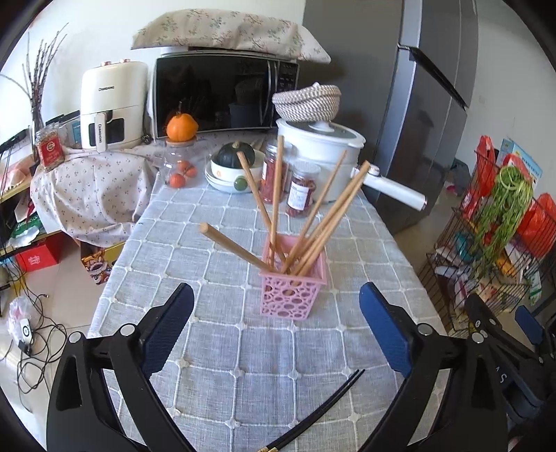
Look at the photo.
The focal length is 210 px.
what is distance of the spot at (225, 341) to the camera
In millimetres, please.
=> roughly 250 mm
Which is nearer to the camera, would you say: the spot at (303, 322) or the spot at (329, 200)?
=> the spot at (303, 322)
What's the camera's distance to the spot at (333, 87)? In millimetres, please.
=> roughly 425 mm
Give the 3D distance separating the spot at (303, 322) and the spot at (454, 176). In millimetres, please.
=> roughly 2615 mm
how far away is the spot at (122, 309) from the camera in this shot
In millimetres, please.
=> roughly 248 mm
